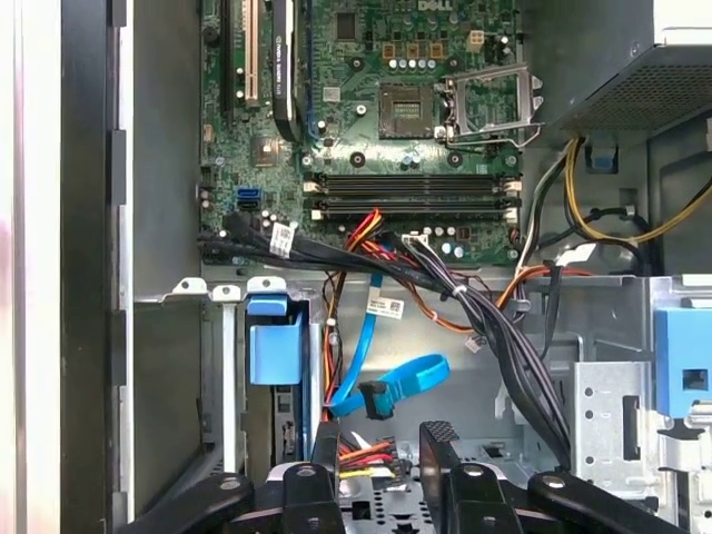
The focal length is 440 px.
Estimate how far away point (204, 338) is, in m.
0.350
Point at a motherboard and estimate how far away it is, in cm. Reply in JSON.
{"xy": [329, 102], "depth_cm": 34.2}
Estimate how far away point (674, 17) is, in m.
0.201
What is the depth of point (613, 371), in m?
0.193
